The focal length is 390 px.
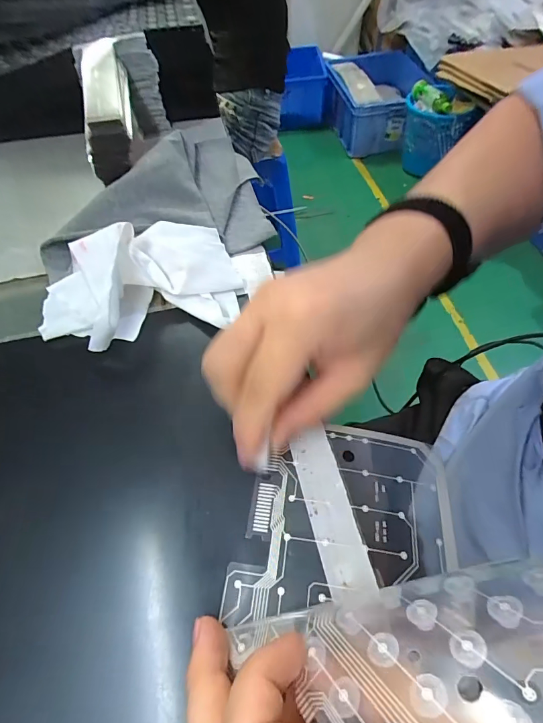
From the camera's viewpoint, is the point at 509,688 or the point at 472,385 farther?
the point at 472,385

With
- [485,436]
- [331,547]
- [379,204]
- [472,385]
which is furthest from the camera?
[379,204]

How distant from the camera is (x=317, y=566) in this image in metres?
0.186

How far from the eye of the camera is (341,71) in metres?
2.253

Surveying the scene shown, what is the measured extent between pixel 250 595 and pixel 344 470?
0.076 meters

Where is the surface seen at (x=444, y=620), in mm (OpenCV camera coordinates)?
(59, 88, 132)

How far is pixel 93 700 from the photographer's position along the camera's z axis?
347 millimetres

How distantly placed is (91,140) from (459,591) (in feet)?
1.290

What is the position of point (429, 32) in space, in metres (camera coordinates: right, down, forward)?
(0.803, -1.676, 1.982)

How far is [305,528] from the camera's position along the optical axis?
19.5 centimetres

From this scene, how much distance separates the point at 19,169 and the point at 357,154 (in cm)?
224.1

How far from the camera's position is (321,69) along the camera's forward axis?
2.152 m

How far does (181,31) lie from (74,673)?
60.8cm

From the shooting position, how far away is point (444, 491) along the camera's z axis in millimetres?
214

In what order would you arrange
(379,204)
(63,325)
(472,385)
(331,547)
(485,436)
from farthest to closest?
(379,204), (472,385), (485,436), (63,325), (331,547)

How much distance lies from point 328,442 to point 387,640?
0.099 m

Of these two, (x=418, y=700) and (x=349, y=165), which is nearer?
(x=418, y=700)

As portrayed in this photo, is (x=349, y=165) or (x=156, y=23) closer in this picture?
(x=156, y=23)

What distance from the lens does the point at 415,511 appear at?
203 millimetres

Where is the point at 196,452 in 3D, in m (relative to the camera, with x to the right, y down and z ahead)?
(-0.057, 0.069, 0.293)

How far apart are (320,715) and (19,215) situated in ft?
1.361

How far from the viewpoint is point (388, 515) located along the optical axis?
199 millimetres

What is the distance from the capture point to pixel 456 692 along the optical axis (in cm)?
11.2
